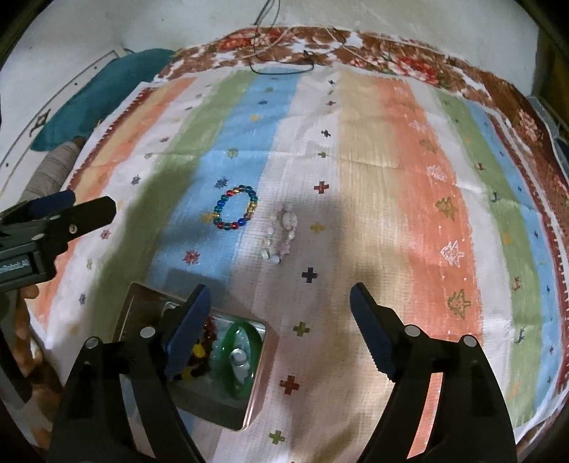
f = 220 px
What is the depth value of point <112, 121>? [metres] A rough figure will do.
About 0.50 metres.
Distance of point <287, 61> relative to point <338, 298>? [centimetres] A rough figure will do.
About 68 centimetres.
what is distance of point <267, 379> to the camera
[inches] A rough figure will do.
About 7 inches.
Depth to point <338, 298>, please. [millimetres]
About 209 millimetres.
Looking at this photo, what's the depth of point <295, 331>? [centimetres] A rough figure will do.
About 20 centimetres.
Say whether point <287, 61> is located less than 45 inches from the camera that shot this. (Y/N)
Y.
